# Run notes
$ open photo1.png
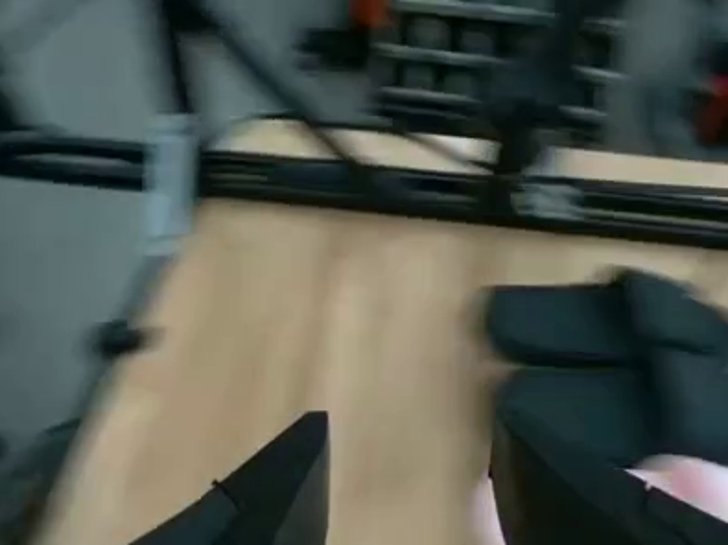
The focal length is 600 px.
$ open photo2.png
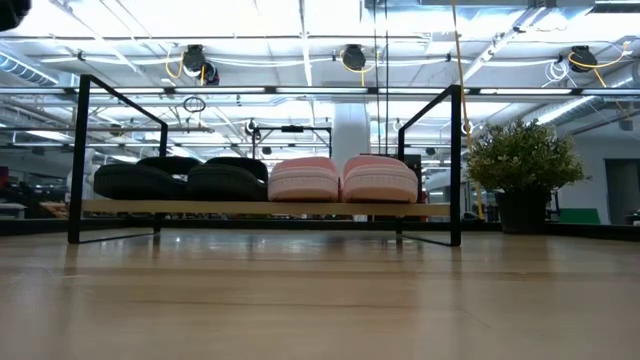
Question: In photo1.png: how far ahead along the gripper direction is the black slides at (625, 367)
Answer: Around 33.8 cm.

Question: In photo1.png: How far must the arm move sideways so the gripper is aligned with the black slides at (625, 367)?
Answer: 20.8 cm right.

